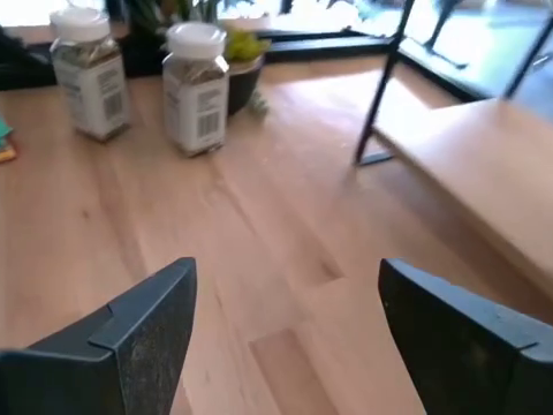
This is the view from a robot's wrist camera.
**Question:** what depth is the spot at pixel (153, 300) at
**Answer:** 75 mm

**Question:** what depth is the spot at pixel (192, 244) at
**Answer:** 275 mm

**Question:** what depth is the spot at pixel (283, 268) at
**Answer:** 273 mm

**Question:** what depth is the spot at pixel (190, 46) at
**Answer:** 279 mm

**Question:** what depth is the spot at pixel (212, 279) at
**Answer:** 256 mm

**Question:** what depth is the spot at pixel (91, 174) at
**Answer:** 313 mm

